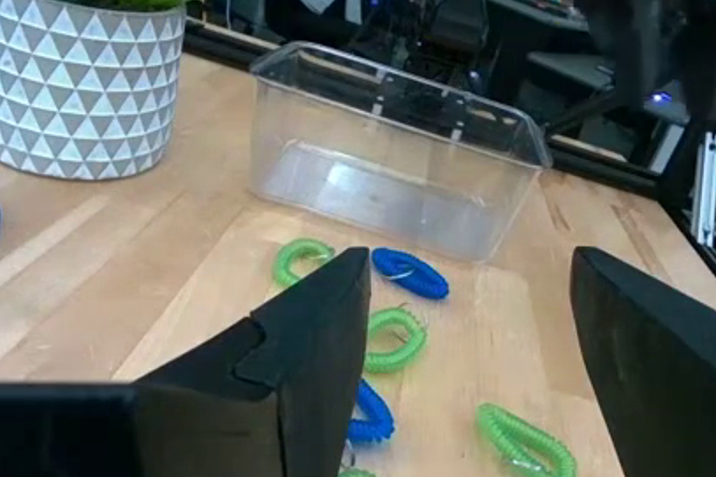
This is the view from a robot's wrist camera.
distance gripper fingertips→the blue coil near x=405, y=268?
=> 0.313 meters
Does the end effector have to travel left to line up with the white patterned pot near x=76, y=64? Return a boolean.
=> True
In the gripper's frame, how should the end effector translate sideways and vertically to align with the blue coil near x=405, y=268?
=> 0.024 meters to the left and 0.151 meters down
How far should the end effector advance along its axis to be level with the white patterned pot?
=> 0.271 meters
